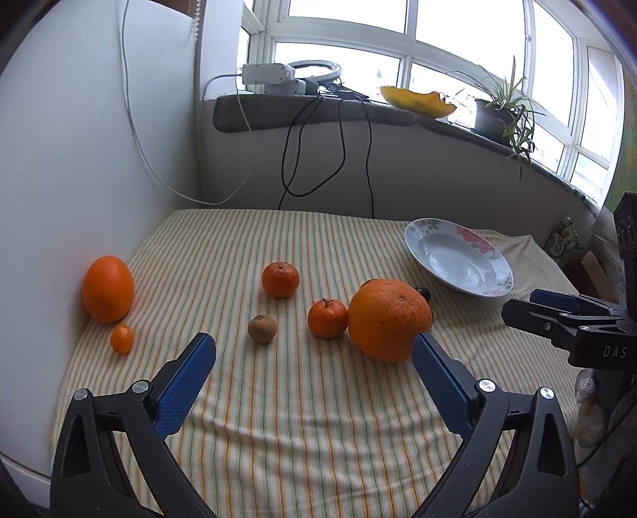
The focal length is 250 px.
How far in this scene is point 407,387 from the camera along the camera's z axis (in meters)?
0.180

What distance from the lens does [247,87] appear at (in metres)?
0.444

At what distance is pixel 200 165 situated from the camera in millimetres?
477

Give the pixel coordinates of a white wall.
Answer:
[80,159]

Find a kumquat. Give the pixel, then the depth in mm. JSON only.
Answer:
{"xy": [122, 339], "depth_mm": 167}

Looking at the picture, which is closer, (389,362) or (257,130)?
(389,362)

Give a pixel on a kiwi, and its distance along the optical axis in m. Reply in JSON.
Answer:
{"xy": [262, 328], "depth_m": 0.200}

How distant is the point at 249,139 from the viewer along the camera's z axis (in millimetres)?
445

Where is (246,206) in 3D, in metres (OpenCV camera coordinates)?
(-0.151, -0.132, 0.526)

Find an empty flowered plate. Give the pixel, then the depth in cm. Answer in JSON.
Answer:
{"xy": [419, 238], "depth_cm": 33.5}

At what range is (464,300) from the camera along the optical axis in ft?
0.882

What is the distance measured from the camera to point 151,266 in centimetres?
26.8

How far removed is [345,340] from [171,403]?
0.172m

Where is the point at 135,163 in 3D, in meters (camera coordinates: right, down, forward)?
(-0.256, -0.146, 0.262)

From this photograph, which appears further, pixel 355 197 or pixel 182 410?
pixel 355 197

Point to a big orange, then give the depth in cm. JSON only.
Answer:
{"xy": [388, 318], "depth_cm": 17.5}

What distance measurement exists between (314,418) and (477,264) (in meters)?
0.324

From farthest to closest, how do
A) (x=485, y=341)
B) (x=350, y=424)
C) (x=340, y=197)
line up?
(x=340, y=197) > (x=485, y=341) > (x=350, y=424)

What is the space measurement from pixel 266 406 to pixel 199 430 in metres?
0.056

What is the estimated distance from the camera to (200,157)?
1.526 feet

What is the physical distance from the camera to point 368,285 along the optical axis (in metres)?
0.203

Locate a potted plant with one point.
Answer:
(497, 111)

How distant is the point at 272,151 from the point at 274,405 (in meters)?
0.456
